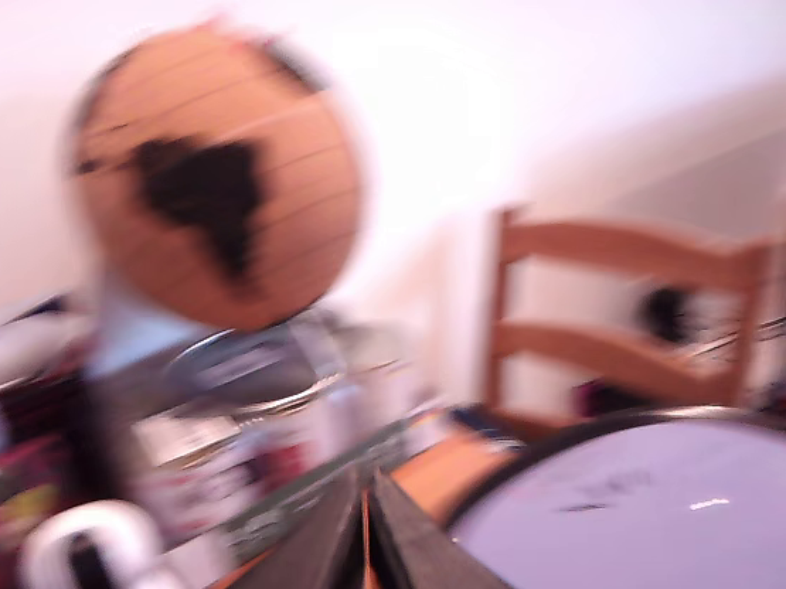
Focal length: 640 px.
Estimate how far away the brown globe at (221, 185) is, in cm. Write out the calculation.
Actual span ≈ 23.1 cm
Edge pixels: (159, 36), (277, 320)
Span in pixels = √((277 - 159)² + (320 - 36)²) = 308 px
Distance from the camera = focal length × actual span / span in pixels = 640 × 23.1 / 308 = 48.0 cm
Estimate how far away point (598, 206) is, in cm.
111.8
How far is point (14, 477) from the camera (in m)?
0.49
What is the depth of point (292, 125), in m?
0.47
